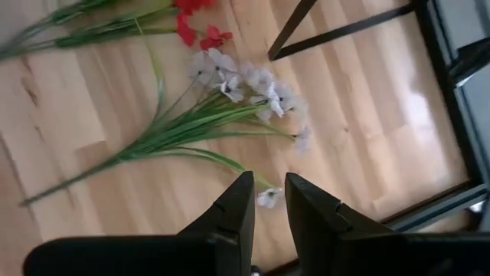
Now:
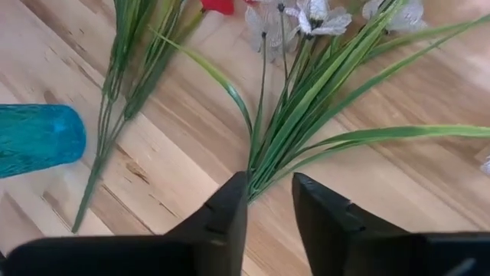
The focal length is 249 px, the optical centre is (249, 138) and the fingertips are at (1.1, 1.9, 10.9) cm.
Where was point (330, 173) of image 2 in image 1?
[184, 168]
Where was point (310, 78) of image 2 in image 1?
[209, 111]
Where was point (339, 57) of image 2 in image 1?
[228, 111]
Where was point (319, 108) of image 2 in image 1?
[203, 129]
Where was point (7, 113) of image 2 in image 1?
out of view
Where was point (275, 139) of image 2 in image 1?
[168, 131]
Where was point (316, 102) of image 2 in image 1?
[204, 125]
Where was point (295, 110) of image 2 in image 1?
[191, 123]
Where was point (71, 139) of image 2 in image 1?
out of view
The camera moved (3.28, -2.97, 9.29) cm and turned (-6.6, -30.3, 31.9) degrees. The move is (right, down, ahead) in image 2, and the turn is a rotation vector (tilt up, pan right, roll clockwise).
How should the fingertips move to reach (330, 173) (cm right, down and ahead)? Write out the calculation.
In image 1: (184, 168)
Lens distortion: small
Corrected for the turn = (184, 168) rotated by (6.6, 30.3, -31.9) degrees = (330, 133)
Parallax in y = 133 - 173 = -40 px
Pixels from centre = 133 - 138 = -5 px
Depth = (focal length * move down - pixels from centre * move ahead) / parallax = (249 * (-2.97) - (-5) * 9.29) / (-40) = (-739.53 - (-46.45)) / (-40) = -693.08 / (-40) = 17.3 cm
Right of the camera = (x - centre x) * depth / focal length = (330 - 249) * 17.3 / 249 = 5.6 cm
Down from the camera = (y - centre y) * depth / focal length = (173 - 138) * 17.3 / 249 = 2.4 cm
Offset = (right, down, depth) - fingertips = (5.6, 2.4, 17.3) - (1.1, 1.9, 10.9) = (4.5, 0.5, 6.4) cm
Would the fingertips close on that exact spot? no
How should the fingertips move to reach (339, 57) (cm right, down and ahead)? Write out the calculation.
In image 1: (228, 111)
Lens distortion: small
Corrected for the turn = (228, 111) rotated by (6.6, 30.3, -31.9) degrees = (339, 57)
Parallax in x = 339 - 339 = 0 px, too small to triangulate
Depth ≈ 14.9 cm
Right of the camera = (x - centre x) * depth / focal length = (339 - 249) * 14.9 / 249 = 5.4 cm
Down from the camera = (y - centre y) * depth / focal length = (57 - 138) * 14.9 / 249 = -4.8 cm
Offset = (right, down, depth) - fingertips = (5.4, -4.8, 14.9) - (1.1, 1.9, 10.9) = (4.3, -6.7, 4.0) cm
Would the fingertips close on that exact spot? no
